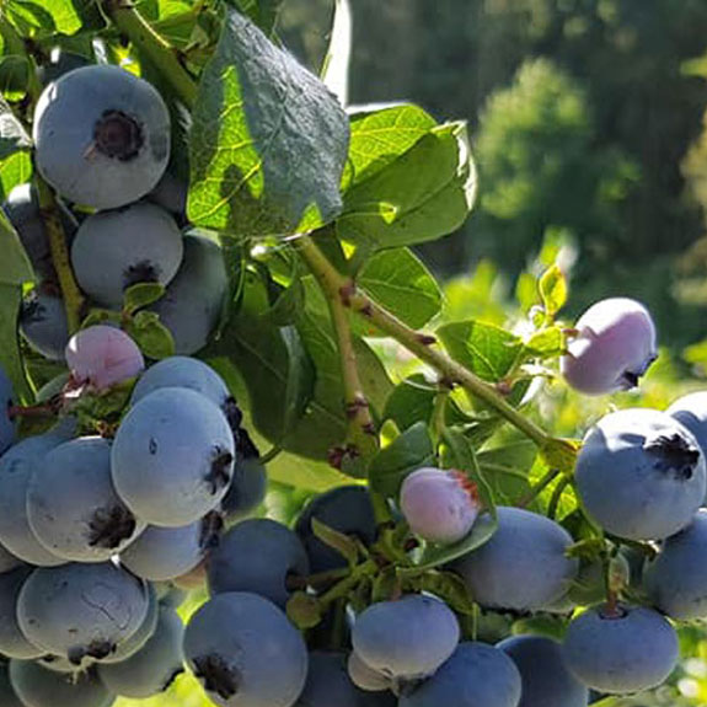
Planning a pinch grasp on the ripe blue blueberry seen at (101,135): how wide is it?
around 1.6 cm
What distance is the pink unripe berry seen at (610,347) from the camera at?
around 25.8 cm
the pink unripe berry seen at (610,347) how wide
around 1.0 cm
